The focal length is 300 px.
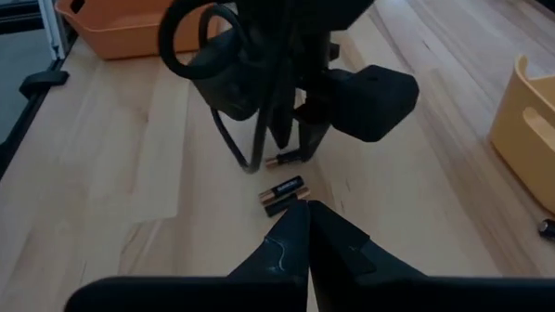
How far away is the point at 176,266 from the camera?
24.4 centimetres

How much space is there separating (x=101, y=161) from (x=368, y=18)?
0.418 meters

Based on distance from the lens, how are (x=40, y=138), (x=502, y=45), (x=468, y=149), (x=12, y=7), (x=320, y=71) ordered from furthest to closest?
(x=12, y=7), (x=502, y=45), (x=40, y=138), (x=468, y=149), (x=320, y=71)

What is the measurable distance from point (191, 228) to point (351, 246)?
0.719 ft

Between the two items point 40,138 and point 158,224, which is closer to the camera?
point 158,224

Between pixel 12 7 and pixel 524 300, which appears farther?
pixel 12 7

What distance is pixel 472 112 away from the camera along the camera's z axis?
32.6 centimetres

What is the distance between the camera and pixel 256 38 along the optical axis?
7.08 inches

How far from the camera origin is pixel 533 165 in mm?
247

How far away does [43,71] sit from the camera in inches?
16.70

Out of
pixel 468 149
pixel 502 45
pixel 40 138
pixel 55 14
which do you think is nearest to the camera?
pixel 468 149

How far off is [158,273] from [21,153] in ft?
0.778

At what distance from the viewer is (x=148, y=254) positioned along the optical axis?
0.252 meters

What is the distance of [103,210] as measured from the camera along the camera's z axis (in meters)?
0.282

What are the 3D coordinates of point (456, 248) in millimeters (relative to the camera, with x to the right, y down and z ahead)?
(141, 73, 237)

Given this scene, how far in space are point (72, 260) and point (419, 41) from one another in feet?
1.552

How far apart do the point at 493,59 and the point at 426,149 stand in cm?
18.6

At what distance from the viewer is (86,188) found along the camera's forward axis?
0.982ft

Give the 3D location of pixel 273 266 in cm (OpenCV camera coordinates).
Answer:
(-0.1, 2.2, 6.1)

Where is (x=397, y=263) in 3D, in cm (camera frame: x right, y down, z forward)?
(2.5, 2.2, 6.3)

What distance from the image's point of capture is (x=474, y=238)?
0.241 metres

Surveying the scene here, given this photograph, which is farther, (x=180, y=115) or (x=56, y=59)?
(x=56, y=59)

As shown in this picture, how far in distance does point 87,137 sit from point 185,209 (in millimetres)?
166
